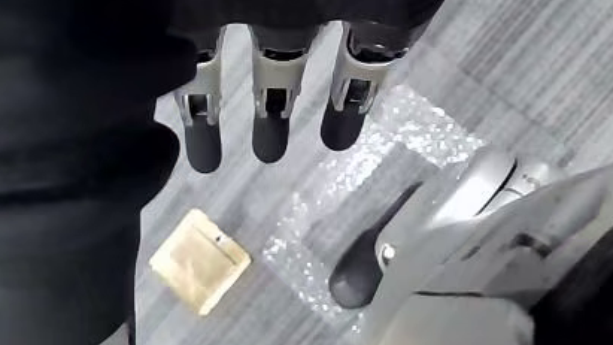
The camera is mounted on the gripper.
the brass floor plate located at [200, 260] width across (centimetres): 12
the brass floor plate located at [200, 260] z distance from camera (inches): 26
